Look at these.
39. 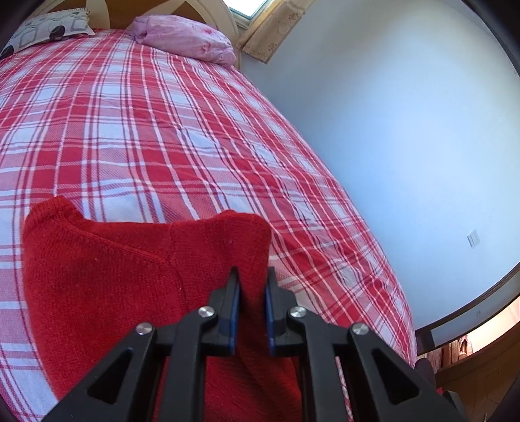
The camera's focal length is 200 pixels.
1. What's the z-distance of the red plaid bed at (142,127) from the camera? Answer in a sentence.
The red plaid bed at (142,127) sits 27.8 centimetres from the camera.
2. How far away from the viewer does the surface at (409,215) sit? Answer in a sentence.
The distance from the camera to the surface at (409,215) comes out to 106.2 centimetres.
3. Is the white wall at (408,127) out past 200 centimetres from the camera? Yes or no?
no
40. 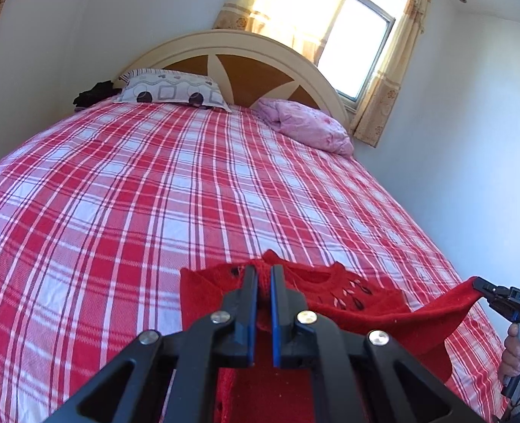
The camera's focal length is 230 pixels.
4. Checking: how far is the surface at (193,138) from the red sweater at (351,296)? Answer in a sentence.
A string stretched from the surface at (193,138) to the red sweater at (351,296) would measure 66.3 centimetres.
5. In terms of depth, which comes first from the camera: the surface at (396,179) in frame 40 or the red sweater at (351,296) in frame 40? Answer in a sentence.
Of the surface at (396,179) in frame 40 and the red sweater at (351,296) in frame 40, the lower depth value goes to the red sweater at (351,296) in frame 40.
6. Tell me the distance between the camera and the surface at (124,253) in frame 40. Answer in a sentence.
Along the camera's viewing axis, the surface at (124,253) in frame 40 is 28.9 centimetres out.
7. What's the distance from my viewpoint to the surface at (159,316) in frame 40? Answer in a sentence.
The picture puts the surface at (159,316) in frame 40 at a depth of 23.9 centimetres.
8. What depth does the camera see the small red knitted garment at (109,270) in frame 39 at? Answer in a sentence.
The small red knitted garment at (109,270) in frame 39 lies at roughly 11.7 centimetres from the camera.
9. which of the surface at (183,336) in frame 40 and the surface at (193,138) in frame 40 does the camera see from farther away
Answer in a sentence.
Of the surface at (183,336) in frame 40 and the surface at (193,138) in frame 40, the one farther from the camera is the surface at (193,138) in frame 40.
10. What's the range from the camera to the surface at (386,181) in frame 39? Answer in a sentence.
The camera depth at the surface at (386,181) in frame 39 is 117.9 centimetres.
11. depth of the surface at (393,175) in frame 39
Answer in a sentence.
The distance between the lens and the surface at (393,175) in frame 39 is 113.6 centimetres.
